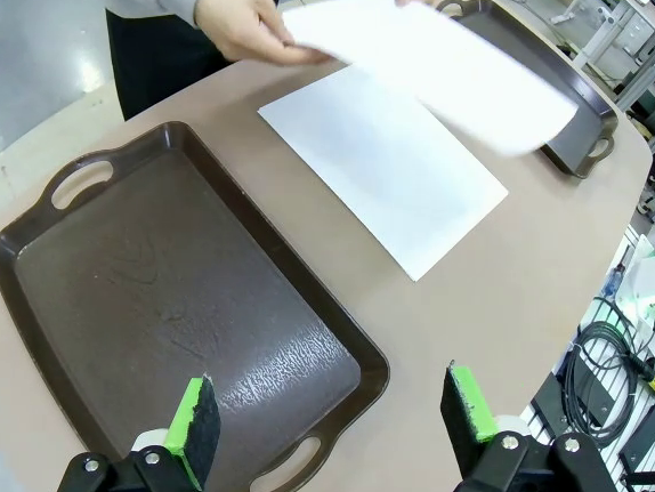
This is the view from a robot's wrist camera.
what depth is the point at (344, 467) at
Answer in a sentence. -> The camera is separated from the point at (344, 467) by 37.3 cm.
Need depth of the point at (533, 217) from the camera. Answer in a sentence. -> Seen from the camera, the point at (533, 217) lies at a depth of 54.3 cm.
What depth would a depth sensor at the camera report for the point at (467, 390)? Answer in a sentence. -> Seen from the camera, the point at (467, 390) lies at a depth of 11.4 cm.
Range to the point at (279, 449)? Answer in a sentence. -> The estimated depth of the point at (279, 449) from the camera is 36.6 cm.
